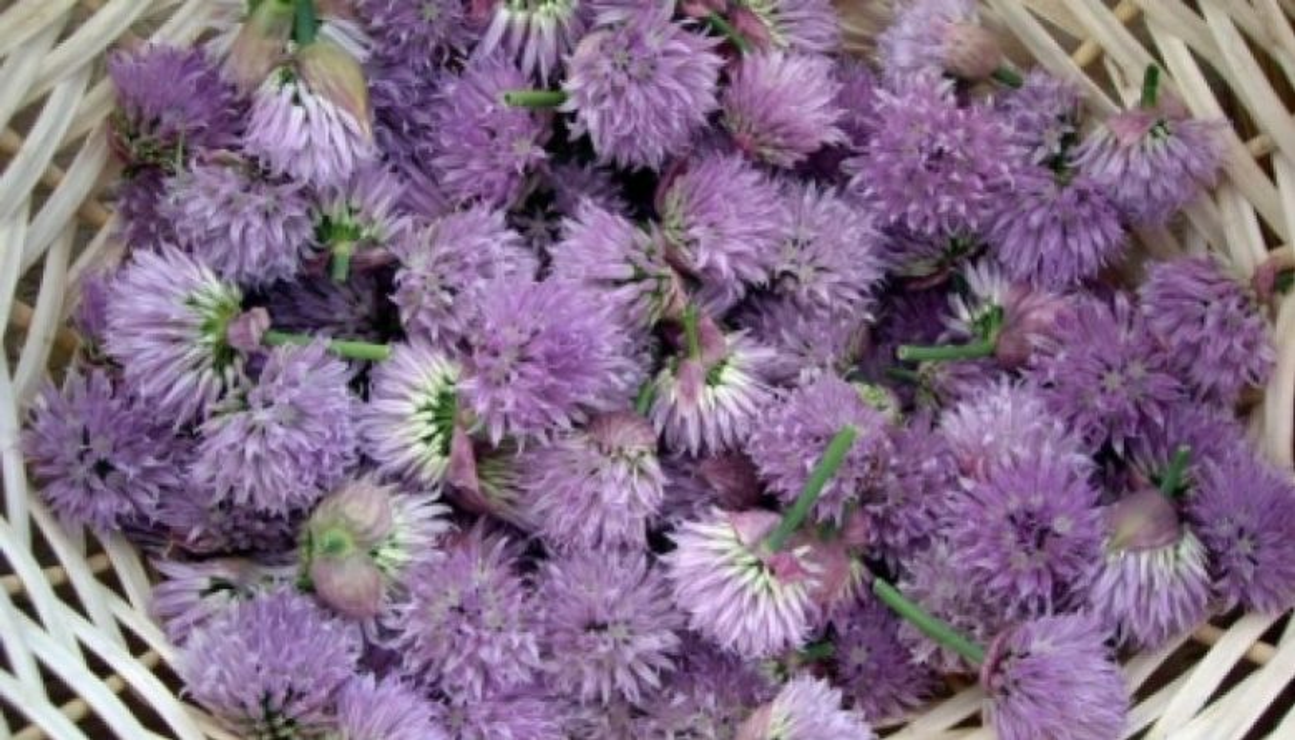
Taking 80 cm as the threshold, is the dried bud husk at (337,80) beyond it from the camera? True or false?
False.
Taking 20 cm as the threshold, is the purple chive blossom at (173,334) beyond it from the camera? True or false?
True.
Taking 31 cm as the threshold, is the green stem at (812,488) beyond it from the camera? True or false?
True.
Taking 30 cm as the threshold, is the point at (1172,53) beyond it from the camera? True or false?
True.
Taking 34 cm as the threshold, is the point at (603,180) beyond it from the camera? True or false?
True.
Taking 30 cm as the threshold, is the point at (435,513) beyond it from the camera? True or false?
True.
